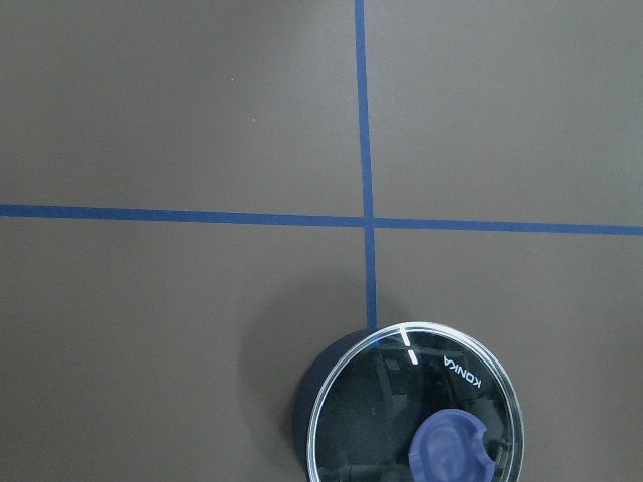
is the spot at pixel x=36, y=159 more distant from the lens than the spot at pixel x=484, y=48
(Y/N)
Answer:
N
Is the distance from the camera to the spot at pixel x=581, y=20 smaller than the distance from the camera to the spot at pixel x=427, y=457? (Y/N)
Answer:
N
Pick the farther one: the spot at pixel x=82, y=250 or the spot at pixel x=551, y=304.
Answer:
The spot at pixel x=551, y=304, it's more distant.
